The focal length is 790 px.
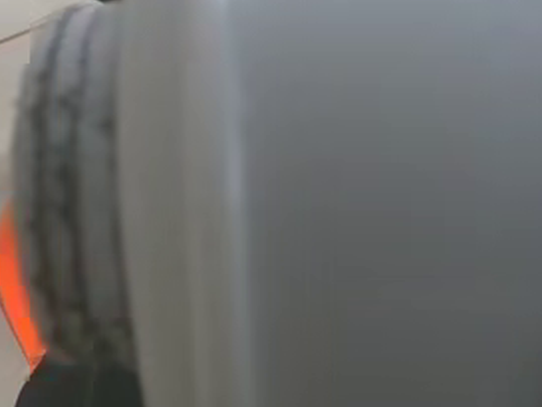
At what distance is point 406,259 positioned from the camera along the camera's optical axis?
0.048 m

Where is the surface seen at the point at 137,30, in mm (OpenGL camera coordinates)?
(-8, 11, -47)

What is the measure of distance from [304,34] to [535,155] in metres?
0.016

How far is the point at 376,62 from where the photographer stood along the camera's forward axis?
4.8 centimetres

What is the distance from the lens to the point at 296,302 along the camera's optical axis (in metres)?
0.045

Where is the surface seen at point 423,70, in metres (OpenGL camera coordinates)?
(0.009, 0.008, -0.049)

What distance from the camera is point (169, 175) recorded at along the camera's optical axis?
44 millimetres

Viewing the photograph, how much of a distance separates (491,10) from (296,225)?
0.019 metres

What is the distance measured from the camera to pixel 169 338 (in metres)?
0.046

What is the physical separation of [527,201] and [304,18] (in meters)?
0.018

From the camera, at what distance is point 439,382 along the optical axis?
50mm

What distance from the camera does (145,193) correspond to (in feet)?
0.148

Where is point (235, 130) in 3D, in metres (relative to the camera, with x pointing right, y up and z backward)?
(-0.002, 0.004, -0.044)

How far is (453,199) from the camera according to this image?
1.93 inches

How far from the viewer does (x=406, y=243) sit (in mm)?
48

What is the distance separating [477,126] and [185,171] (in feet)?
0.061
